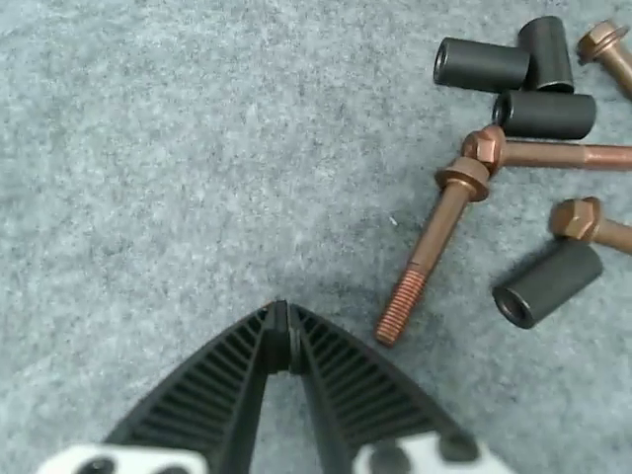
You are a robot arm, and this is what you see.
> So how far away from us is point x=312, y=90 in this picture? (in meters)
0.191m
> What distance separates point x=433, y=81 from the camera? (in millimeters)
195mm
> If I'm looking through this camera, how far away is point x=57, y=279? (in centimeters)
16.1cm
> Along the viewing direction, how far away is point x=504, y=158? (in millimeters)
172mm
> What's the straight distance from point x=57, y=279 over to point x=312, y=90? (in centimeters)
12.4cm
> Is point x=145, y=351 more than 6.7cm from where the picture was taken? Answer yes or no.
yes
